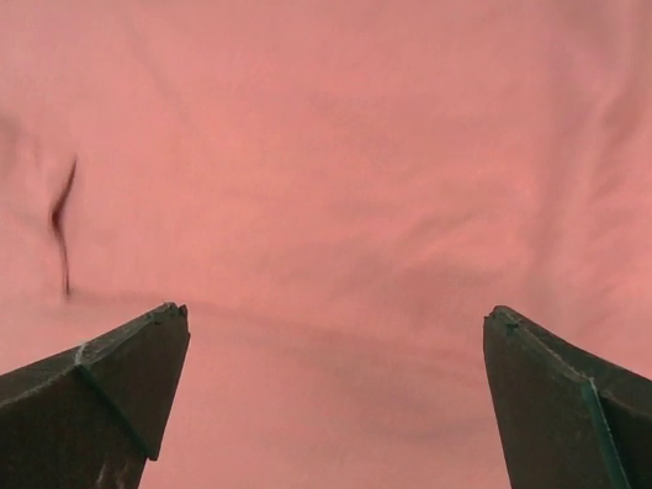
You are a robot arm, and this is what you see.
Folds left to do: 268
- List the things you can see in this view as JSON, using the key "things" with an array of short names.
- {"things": ["pink cloth", "left gripper finger", "right gripper finger"]}
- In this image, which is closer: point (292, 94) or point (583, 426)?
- Point (583, 426).
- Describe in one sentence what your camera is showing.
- A slightly wrinkled, salmon-pink cloth fills the view, with my two dark gripper fingers spread apart at the lower corners.
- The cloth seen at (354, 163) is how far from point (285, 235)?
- 0.055 metres.
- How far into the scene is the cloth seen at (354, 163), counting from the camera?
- 0.289 metres.
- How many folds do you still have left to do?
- I have 268 folds left to do.
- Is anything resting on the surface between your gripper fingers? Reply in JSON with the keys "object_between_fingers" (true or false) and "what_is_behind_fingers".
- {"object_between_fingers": false, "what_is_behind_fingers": "pink cloth"}
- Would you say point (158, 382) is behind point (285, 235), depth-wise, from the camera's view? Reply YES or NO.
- NO.
